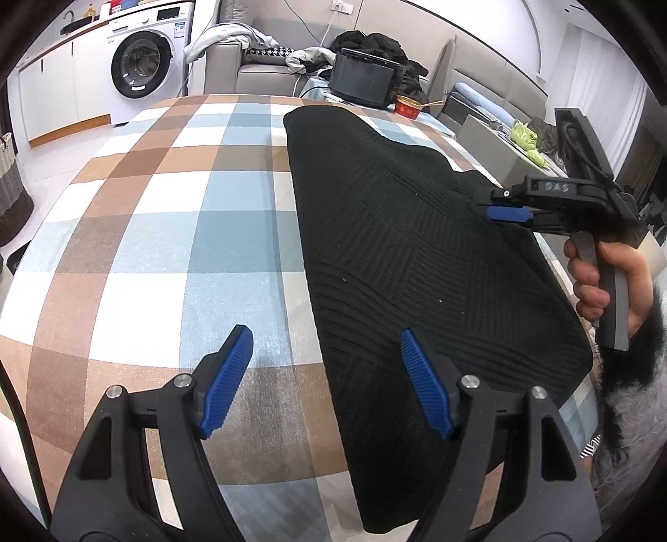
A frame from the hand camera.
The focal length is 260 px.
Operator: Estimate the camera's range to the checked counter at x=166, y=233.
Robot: 183 mm.
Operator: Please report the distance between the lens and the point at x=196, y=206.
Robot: 210 mm.
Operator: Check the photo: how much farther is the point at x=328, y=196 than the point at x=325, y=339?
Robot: 68 mm.
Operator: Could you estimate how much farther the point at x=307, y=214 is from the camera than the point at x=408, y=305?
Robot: 31 mm.
